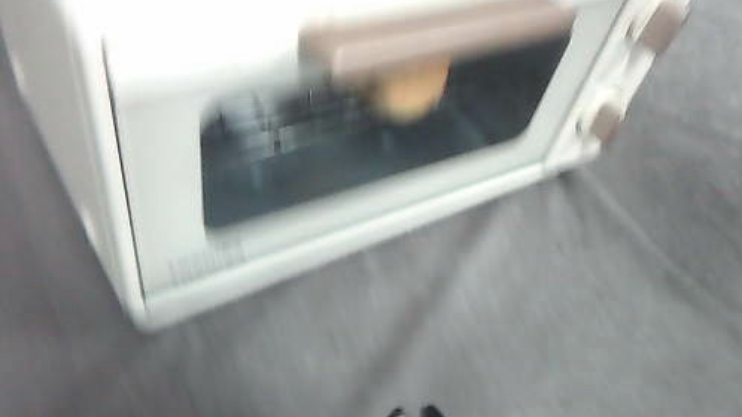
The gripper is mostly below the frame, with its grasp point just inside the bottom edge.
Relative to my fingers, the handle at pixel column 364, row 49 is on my left.
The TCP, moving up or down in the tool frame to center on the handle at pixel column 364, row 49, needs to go 5.8 cm up.
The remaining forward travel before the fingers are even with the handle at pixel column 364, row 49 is 17.1 cm.
